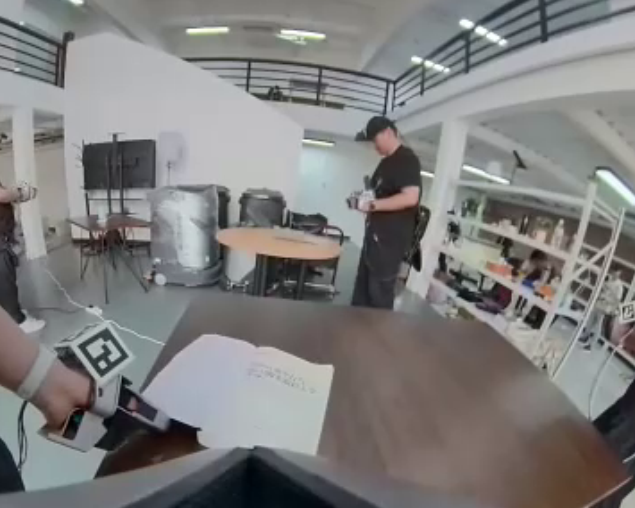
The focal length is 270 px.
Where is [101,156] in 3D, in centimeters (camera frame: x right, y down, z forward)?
(-296.8, -160.1, 313.5)

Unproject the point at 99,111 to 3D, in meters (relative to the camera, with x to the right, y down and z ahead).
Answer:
(-3.236, -2.511, 3.350)

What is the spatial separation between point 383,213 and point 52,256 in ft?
14.928

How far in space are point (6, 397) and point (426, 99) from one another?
17.965 feet

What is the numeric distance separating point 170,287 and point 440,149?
3.733 m

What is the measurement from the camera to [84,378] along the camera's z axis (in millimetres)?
214

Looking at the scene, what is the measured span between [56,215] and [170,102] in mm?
4249

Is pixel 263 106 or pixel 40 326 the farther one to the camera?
pixel 263 106

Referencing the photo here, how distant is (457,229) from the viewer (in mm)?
3546

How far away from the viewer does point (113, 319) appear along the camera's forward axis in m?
1.790

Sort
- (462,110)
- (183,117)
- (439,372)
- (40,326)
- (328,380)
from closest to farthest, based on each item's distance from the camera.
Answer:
(328,380), (439,372), (40,326), (462,110), (183,117)

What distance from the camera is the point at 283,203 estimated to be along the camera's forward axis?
3517 mm

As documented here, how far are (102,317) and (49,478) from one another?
1.498 metres

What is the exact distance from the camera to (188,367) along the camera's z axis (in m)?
0.469

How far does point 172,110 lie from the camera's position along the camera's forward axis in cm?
360.0

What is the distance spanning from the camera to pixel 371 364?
0.656m

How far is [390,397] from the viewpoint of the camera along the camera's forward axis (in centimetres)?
54.2

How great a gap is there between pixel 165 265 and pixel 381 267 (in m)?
2.156

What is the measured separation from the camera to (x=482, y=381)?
2.199 feet

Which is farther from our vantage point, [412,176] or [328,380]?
[412,176]

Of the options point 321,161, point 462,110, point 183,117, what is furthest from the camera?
point 321,161

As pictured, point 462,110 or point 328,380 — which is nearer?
point 328,380

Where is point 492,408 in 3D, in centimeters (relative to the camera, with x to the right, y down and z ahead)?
(45.4, 34.6, 56.5)
